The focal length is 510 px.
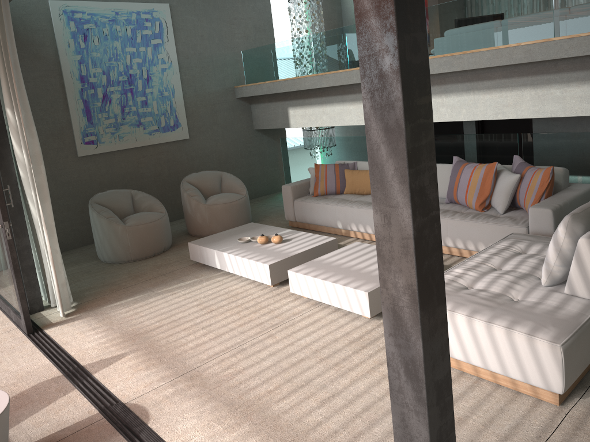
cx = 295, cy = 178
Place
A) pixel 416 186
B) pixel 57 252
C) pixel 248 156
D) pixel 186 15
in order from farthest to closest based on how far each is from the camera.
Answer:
pixel 248 156
pixel 186 15
pixel 57 252
pixel 416 186

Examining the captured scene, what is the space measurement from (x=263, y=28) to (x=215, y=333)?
629 cm

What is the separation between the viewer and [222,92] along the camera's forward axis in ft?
27.6

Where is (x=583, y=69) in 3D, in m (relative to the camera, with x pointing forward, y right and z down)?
(4.86, 2.75, -1.04)

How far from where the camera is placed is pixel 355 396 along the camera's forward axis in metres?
2.91

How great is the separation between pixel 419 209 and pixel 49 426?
2.84 m

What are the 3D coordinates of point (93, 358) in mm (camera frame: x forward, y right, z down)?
(3738, -1482, 1327)

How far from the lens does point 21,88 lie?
4333 millimetres

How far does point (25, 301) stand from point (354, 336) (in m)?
2.76

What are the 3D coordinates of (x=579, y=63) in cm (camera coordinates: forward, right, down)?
(487, 272, -110)

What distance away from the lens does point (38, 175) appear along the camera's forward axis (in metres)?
4.45

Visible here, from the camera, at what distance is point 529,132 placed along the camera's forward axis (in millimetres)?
7155

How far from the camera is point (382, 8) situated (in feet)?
3.88

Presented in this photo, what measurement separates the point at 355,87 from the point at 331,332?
4.09 metres

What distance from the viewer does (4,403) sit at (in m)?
2.57

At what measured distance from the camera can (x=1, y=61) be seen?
442 cm

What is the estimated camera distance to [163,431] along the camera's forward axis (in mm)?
2798

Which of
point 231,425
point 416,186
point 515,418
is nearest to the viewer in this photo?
point 416,186

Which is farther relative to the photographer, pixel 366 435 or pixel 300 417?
pixel 300 417

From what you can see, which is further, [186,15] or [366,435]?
[186,15]

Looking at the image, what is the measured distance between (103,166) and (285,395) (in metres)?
5.14

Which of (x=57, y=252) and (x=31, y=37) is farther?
(x=31, y=37)

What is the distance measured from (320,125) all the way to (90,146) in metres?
3.27
